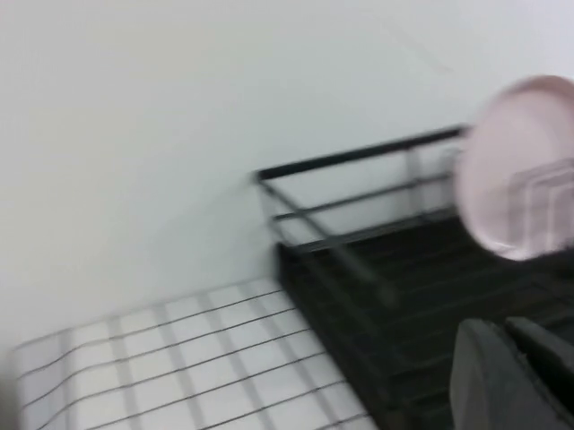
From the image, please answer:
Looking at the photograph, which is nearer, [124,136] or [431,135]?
[124,136]

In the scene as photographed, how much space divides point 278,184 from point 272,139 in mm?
52

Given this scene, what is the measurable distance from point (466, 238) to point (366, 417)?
315 millimetres

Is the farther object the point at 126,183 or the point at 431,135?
the point at 431,135

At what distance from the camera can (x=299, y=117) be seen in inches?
22.51

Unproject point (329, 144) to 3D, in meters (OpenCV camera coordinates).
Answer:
(0.044, -0.083, 0.598)

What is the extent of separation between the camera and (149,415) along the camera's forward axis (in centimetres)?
42.9

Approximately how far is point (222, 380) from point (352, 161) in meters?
0.283

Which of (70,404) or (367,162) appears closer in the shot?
(70,404)

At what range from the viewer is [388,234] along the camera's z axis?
2.192 ft

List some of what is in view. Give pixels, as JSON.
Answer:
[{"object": "rack", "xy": [359, 270]}]

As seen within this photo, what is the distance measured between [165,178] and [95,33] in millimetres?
142

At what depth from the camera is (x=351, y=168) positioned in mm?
622

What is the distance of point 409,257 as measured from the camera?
0.622 m

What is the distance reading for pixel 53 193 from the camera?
49.5 cm

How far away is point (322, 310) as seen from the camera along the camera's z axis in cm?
52.5

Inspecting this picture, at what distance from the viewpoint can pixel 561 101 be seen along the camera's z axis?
0.515 metres

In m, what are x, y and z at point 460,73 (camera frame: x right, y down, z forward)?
(0.199, -0.171, 0.638)
